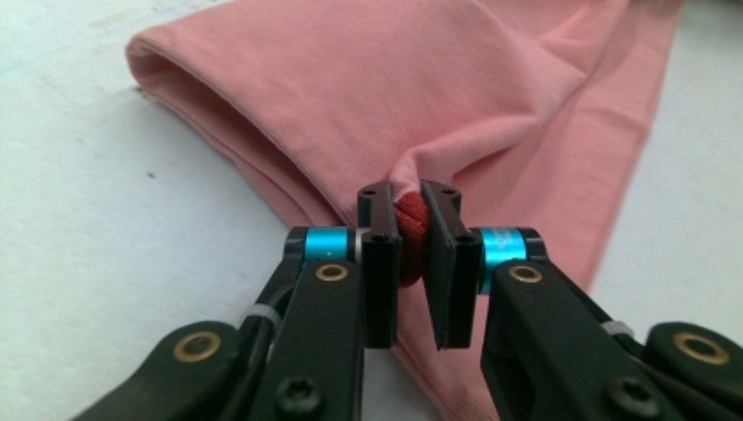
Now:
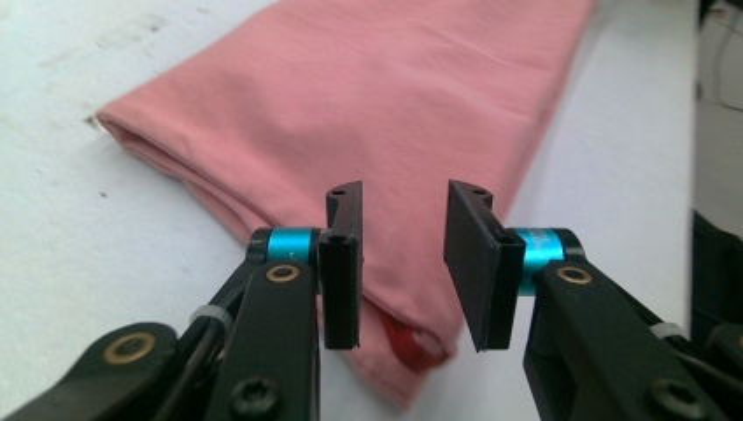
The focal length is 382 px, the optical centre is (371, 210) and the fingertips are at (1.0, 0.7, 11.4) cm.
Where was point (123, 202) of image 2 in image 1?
[174, 186]
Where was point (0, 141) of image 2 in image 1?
[42, 102]
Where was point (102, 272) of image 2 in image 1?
[145, 268]
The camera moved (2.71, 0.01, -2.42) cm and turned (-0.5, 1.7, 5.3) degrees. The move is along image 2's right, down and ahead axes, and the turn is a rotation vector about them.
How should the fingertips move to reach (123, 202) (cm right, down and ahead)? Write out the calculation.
In image 1: (174, 186)
Lens distortion: small
Without the rotation = (174, 186) rotated by (0.5, -1.7, -5.3) degrees = (158, 201)
Parallax in x = 158 - 123 = 35 px
Pixels from centre = 158 - 371 = -213 px
Depth = (focal length * move right - pixels from centre * move ahead) / parallax = (382 * 2.71 - (-213) * (-2.42)) / 35 = (1035.22 - 515.46) / 35 = 519.76 / 35 = 14.9 cm
Right of the camera ≈ -9.8 cm
Down from the camera ≈ -0.3 cm
From the fingertips = (right, down, depth) - fingertips = (-9.8, -0.3, 14.9) - (1.0, 0.7, 11.4) = (-10.8, -1.0, 3.5) cm
Is that point where the fingertips would close? no
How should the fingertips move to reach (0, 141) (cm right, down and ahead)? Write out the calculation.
In image 1: (42, 102)
Lens distortion: small
Without the rotation = (42, 102) rotated by (0.5, -1.7, -5.3) degrees = (12, 128)
Parallax in y = 128 - 141 = -13 px
Pixels from centre = 128 - 210 = -82 px
Depth = (focal length * move down - pixels from centre * move ahead) / parallax = (382 * 0.01 - (-82) * (-2.42)) / (-13) = (3.82 - 198.44) / (-13) = -194.62 / (-13) = 15.0 cm
Right of the camera = (x - centre x) * depth / focal length = (0 - 371) * 15.0 / 382 = -14.6 cm
Down from the camera = (y - centre y) * depth / focal length = (141 - 210) * 15.0 / 382 = -2.7 cm
From the fingertips = (right, down, depth) - fingertips = (-14.6, -2.7, 15.0) - (1.0, 0.7, 11.4) = (-15.6, -3.4, 3.6) cm
Is that point where the fingertips would close? no
